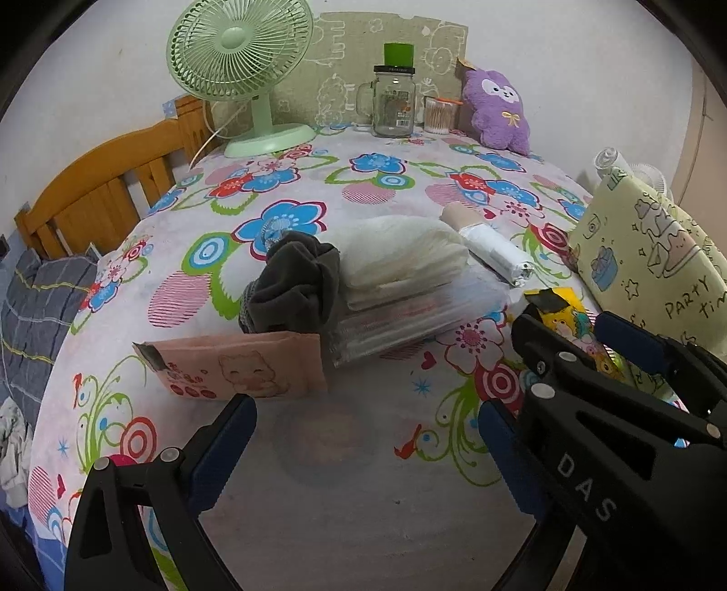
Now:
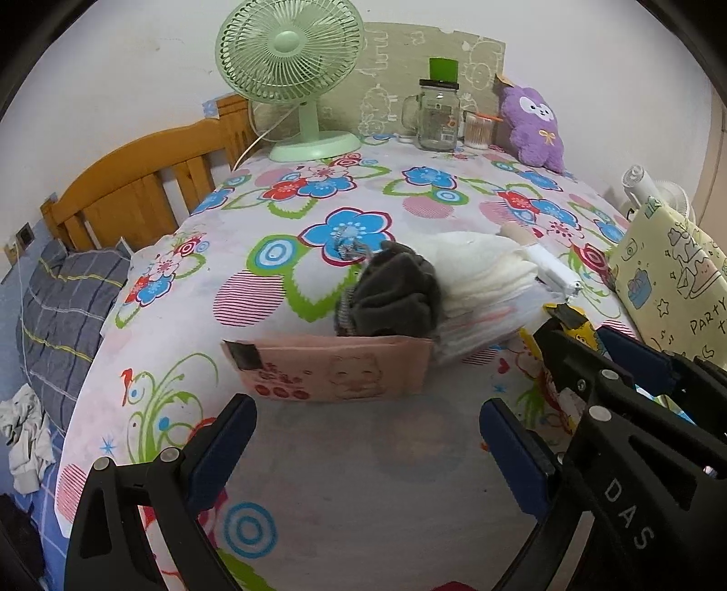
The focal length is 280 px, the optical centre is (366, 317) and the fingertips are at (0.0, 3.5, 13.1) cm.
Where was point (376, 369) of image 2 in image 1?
[267, 368]
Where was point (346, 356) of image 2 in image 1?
[232, 355]
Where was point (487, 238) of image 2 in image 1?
[412, 221]
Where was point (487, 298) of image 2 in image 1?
[403, 286]
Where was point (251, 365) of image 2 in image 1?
[159, 365]
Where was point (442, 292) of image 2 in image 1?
[342, 282]
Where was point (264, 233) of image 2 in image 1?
[202, 232]
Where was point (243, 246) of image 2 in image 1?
[183, 246]
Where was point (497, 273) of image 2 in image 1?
[412, 258]
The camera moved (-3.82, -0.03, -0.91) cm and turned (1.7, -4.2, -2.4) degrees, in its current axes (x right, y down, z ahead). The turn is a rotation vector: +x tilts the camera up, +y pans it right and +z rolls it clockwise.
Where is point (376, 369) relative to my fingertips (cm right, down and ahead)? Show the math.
In image 1: (267, 368)
Lens distortion: small
Without the rotation = (267, 368) rotated by (-1.7, 4.2, 2.4) degrees = (287, 372)
Disparity in x = 287 - 376 = -89 px
Pixels from centre = 287 - 366 = -79 px
Depth = (focal length * move right - pixels from centre * move ahead) / disparity = (280 * (-3.82) - (-79) * (-0.91)) / (-89) = (-1069.6 - 71.89) / (-89) = -1141.49 / (-89) = 12.8 cm
Right of the camera = (x - centre x) * depth / focal length = (376 - 366) * 12.8 / 280 = 0.5 cm
Down from the camera = (y - centre y) * depth / focal length = (369 - 317) * 12.8 / 280 = 2.4 cm
From the fingertips = (right, down, depth) - fingertips = (0.5, 2.4, 12.8) - (0.0, 3.5, 13.1) = (0.5, -1.1, -0.3) cm
If I closed now, would that point be between the fingertips? maybe
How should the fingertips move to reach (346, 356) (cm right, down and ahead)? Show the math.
In image 1: (232, 355)
Lens distortion: too large to triangulate
Estimated depth ~ 11.4 cm
Right of the camera = (x - centre x) * depth / focal length = (346 - 366) * 11.4 / 280 = -0.8 cm
Down from the camera = (y - centre y) * depth / focal length = (356 - 317) * 11.4 / 280 = 1.6 cm
From the fingertips = (right, down, depth) - fingertips = (-0.8, 1.6, 11.4) - (0.0, 3.5, 13.1) = (-0.8, -1.9, -1.7) cm
If I closed now, would that point be between the fingertips? no
